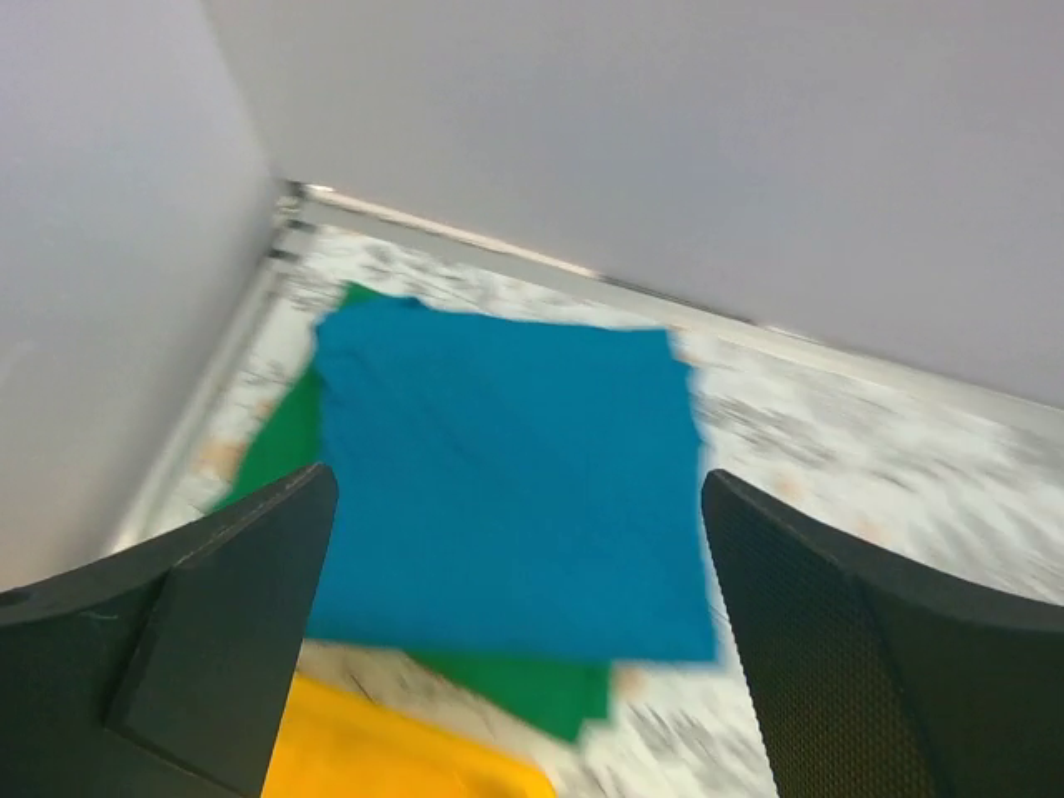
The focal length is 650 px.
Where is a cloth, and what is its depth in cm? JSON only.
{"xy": [511, 458], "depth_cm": 37.2}
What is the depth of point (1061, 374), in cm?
43.6
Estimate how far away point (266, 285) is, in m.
0.47
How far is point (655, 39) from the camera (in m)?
0.31
